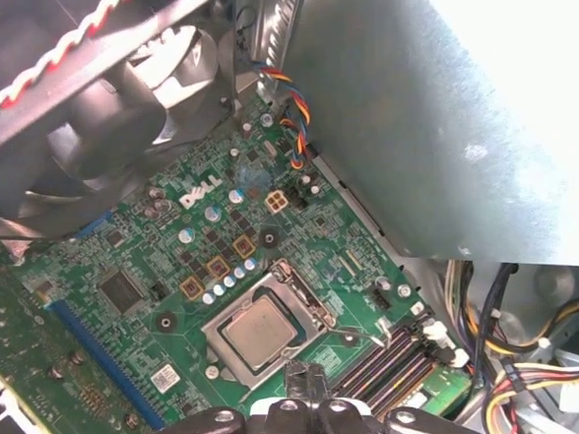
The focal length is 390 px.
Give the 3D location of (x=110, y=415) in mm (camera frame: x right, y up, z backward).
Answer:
(-84, -93, -178)

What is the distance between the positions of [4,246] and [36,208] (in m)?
0.084

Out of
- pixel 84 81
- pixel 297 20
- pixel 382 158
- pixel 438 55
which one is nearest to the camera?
pixel 84 81

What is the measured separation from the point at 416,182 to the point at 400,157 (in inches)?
0.52

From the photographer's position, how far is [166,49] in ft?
0.413

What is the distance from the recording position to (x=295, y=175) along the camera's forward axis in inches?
9.26

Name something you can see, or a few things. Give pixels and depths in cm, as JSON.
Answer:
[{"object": "cpu", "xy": [264, 334], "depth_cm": 21.9}]

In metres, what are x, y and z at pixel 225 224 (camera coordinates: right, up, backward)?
(-0.037, -0.005, -0.227)

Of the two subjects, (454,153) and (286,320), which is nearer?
(454,153)

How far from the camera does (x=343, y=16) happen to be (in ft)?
0.437

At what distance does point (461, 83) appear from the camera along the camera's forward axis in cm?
11.0

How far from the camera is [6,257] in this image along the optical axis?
199 millimetres

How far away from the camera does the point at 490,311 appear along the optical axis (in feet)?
0.754

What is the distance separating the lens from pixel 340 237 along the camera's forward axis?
0.775 feet

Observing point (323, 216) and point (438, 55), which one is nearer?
point (438, 55)

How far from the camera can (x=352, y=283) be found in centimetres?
23.5

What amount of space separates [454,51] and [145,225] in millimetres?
179

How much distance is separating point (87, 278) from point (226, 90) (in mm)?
135
